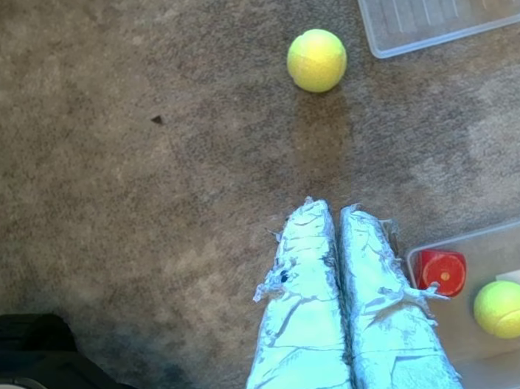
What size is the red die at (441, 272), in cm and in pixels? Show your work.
True size ~ 5.8 cm
Edge pixels: (413, 269), (466, 275)
Size in the image = sqrt((466 - 413)**2 + (275 - 269)**2) = 53 px
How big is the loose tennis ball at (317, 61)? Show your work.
True size ~ 6.6 cm
Edge pixels: (317, 29), (317, 93)
Size in the image = 93 - 29 = 64 px
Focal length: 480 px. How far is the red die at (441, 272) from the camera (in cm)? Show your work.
Distance from the camera = focal length * true size / size in the image = 480 * 5.8 / 53 = 52.5 cm
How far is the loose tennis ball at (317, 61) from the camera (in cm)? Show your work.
Distance from the camera = focal length * true size / size in the image = 480 * 6.6 / 64 = 49.5 cm
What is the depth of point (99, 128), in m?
0.579
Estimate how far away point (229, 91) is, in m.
0.569
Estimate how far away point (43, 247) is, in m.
0.595
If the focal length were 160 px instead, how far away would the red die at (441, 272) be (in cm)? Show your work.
Distance from the camera = focal length * true size / size in the image = 160 * 5.8 / 53 = 17.5 cm
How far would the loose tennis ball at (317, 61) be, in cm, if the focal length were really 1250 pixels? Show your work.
Distance from the camera = focal length * true size / size in the image = 1250 * 6.6 / 64 = 128.9 cm
